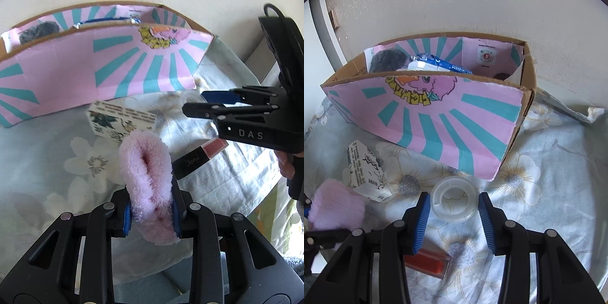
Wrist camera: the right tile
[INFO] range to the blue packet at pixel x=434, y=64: 0.13 m.
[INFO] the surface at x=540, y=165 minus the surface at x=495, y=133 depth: 0.05 m.
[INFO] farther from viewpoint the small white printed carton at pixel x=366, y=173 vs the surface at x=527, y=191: The surface at x=527, y=191.
